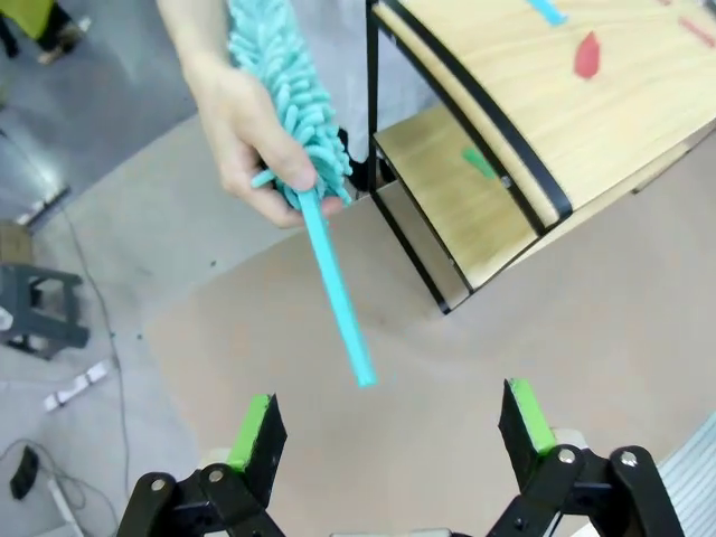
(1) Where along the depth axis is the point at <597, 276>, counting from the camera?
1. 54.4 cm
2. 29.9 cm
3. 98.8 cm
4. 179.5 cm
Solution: 1
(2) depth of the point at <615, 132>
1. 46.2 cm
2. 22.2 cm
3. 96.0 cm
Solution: 2
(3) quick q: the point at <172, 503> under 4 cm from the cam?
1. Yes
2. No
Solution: 2
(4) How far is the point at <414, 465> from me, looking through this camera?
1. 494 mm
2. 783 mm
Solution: 1
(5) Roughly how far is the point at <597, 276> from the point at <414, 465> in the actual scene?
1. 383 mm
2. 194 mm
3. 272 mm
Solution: 1
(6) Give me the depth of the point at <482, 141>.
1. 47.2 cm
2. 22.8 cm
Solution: 2
